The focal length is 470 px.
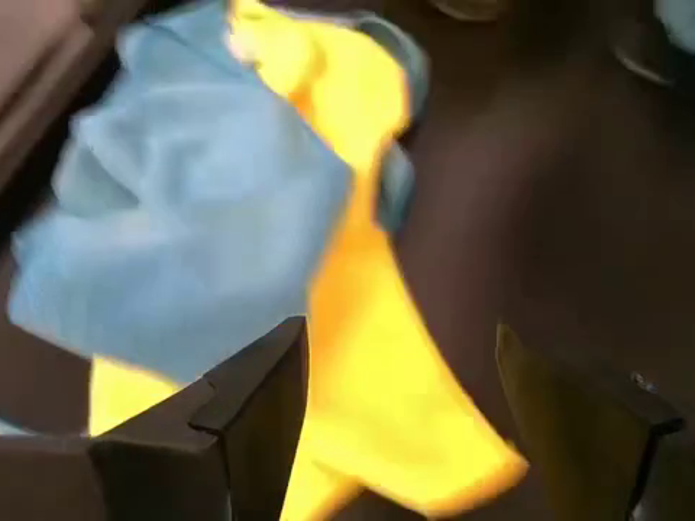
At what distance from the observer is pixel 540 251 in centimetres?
26.4

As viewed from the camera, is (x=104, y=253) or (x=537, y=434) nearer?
(x=537, y=434)

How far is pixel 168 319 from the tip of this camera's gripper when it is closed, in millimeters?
100

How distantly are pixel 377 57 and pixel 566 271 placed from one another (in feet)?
0.544

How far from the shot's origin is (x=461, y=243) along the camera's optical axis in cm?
27.1

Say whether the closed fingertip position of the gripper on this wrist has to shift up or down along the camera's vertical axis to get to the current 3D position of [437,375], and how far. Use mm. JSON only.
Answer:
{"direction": "down", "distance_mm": 38}

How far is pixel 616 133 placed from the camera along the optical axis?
0.287 meters

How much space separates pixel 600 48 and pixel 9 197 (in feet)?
1.326

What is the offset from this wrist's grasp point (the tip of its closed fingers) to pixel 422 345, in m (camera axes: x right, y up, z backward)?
(0.026, -0.025, -0.138)

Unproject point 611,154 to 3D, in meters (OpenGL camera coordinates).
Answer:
(0.162, 0.065, -0.282)

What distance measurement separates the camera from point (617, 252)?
0.850 ft

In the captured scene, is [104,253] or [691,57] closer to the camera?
[104,253]

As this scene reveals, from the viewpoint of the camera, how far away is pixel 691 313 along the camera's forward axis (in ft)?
0.798

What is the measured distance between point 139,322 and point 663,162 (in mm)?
297

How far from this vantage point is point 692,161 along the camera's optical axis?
0.275 metres

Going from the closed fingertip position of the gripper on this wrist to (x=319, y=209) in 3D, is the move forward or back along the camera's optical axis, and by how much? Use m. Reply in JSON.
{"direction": "forward", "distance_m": 0.099}

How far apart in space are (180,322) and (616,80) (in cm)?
30.4

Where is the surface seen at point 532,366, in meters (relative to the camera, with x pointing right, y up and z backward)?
(0.035, -0.020, -0.086)

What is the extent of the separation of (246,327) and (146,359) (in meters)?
0.038

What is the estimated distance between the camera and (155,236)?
0.593ft

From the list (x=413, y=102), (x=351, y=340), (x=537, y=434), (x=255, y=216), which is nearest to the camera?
(x=537, y=434)

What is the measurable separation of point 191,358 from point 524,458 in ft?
0.542

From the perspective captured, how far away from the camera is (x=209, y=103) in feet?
0.835

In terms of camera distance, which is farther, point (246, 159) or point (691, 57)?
point (691, 57)

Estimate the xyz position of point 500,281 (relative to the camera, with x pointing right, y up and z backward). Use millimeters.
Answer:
(86, -12, -260)

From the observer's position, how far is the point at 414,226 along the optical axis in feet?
0.912

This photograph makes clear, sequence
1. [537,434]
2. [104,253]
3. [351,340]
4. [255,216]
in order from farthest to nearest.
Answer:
1. [351,340]
2. [255,216]
3. [104,253]
4. [537,434]
